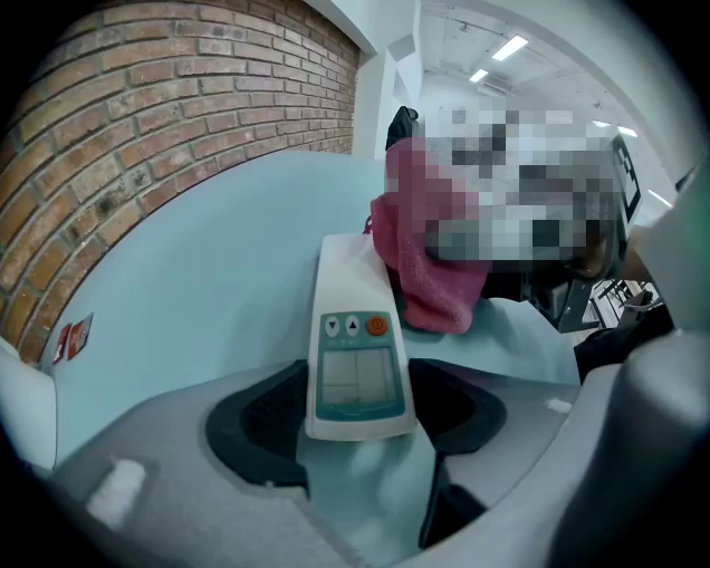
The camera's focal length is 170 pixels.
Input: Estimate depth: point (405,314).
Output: 11.9 cm
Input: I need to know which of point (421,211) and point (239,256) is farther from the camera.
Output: Point (239,256)
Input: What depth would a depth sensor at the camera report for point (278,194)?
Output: 26.1 cm
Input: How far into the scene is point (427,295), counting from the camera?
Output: 10.1 cm
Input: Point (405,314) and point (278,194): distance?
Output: 28.6 cm
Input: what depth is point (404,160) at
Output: 8.7 cm
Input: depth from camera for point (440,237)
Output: 8.9 cm
